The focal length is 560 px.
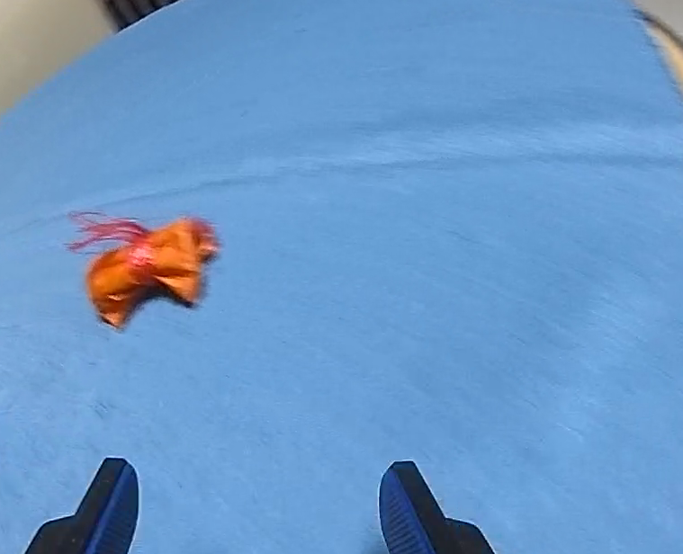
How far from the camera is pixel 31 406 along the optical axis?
260mm

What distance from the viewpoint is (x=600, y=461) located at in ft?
0.536

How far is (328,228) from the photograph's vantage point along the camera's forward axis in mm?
275

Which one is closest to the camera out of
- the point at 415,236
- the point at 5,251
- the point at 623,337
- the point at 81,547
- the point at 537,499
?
the point at 81,547

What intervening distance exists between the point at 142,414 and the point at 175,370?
0.025 meters

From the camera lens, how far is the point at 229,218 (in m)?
0.307

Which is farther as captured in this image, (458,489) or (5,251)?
(5,251)

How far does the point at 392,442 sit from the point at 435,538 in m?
0.104

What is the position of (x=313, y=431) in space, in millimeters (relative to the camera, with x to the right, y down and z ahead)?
(-10, 59, 205)

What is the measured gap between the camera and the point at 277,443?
8.10 inches

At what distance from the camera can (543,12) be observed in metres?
0.358

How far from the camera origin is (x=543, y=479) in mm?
167

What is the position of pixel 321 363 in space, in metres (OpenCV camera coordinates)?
(-0.008, 0.035, 0.224)

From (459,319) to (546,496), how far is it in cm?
8.0

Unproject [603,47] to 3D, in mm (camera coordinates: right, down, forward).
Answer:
(175, -150, 310)

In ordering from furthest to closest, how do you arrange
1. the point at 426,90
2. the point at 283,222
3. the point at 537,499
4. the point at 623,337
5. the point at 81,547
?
1. the point at 426,90
2. the point at 283,222
3. the point at 623,337
4. the point at 537,499
5. the point at 81,547

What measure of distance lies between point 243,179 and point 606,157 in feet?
0.675

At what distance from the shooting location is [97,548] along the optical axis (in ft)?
0.264

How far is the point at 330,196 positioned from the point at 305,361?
10.1cm

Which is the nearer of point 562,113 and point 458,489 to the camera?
point 458,489

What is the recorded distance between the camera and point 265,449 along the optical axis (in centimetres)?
20.6

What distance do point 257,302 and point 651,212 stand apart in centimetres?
18.9

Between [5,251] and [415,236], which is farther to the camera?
[5,251]
